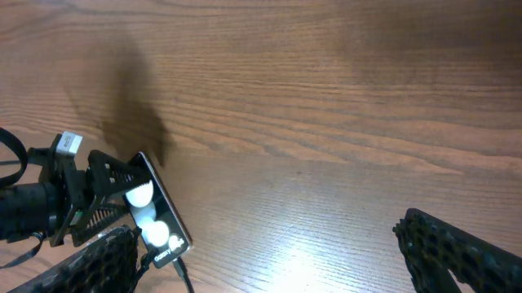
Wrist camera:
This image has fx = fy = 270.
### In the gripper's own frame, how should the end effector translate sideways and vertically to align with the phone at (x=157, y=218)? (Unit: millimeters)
left 149mm and down 184mm

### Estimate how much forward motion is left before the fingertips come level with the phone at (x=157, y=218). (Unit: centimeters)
23.1cm

